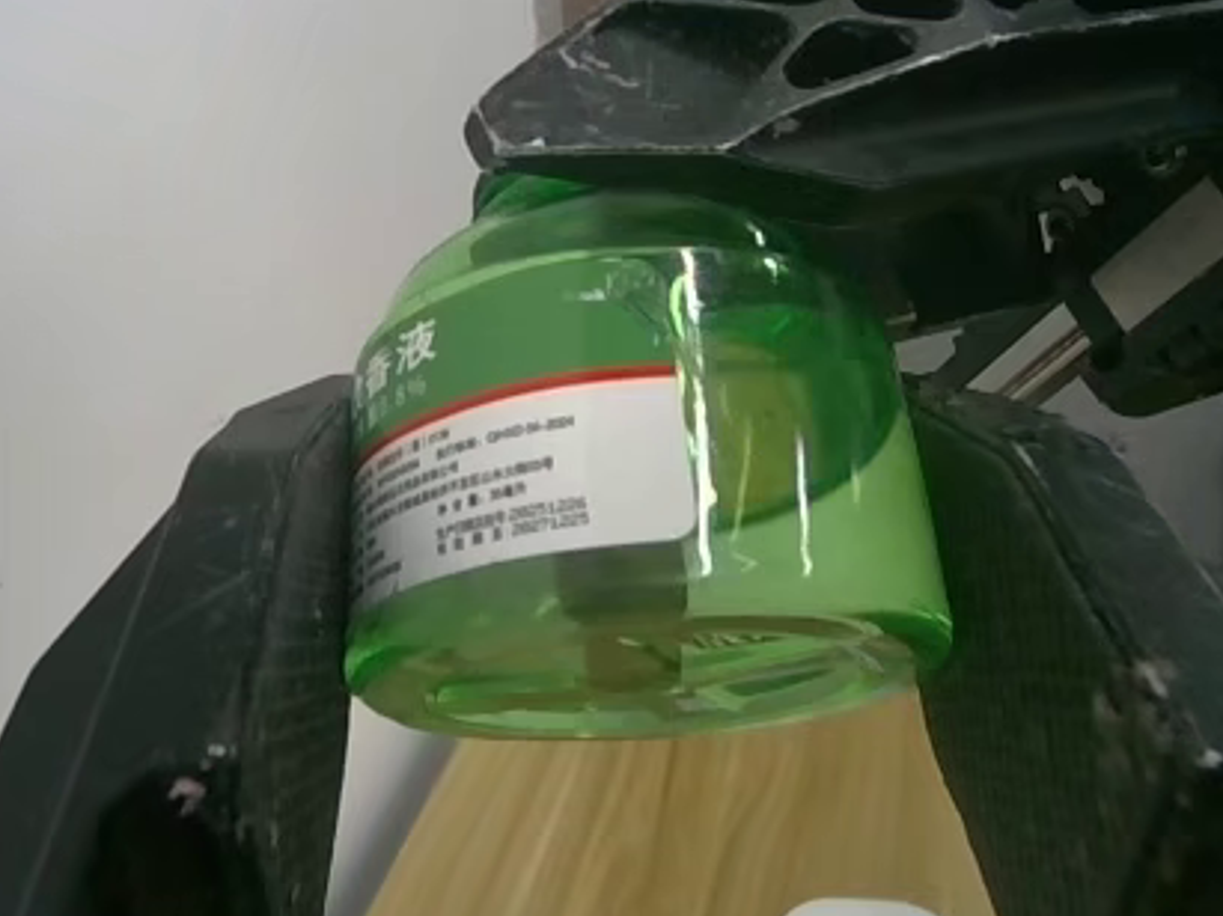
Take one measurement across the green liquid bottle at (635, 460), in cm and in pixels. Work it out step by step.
Physical span ~ 3.9 cm
Opposite edges: (355, 460), (917, 460)
Span in the image = 917 - 355 = 562 px
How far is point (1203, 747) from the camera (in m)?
0.057
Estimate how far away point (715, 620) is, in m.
0.071
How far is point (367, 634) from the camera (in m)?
0.079
